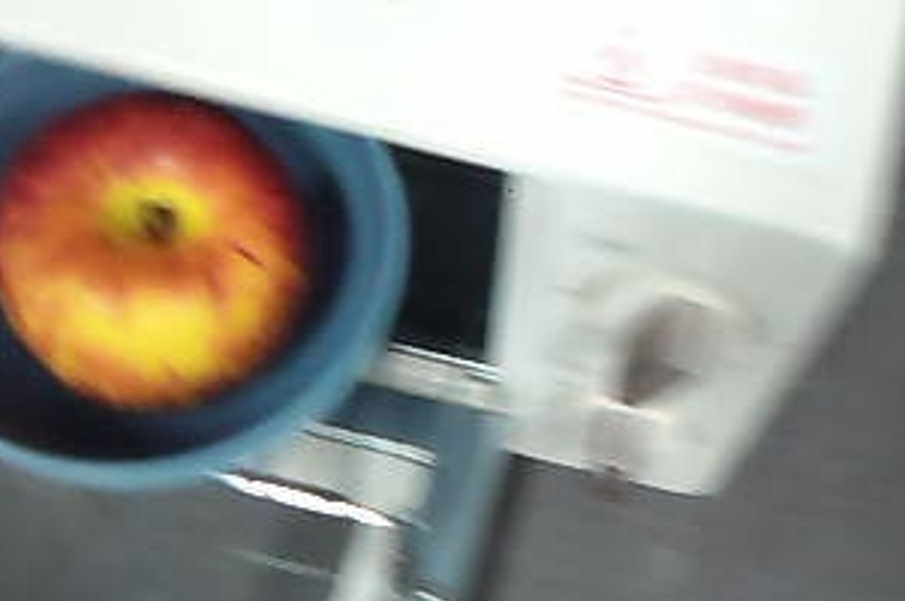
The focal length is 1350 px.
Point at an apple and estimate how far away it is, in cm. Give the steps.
Pixel: (145, 247)
Edge pixels: (33, 135), (260, 362)
Size in pixels = √((260 − 33)² + (362 − 135)²) = 321 px
True size ≈ 7.2 cm
Distance from the camera = focal length × true size ÷ size in pixels = 1350 × 7.2 ÷ 321 = 30.3 cm
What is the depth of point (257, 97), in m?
0.257
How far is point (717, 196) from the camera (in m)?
0.258
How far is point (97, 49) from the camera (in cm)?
25.5
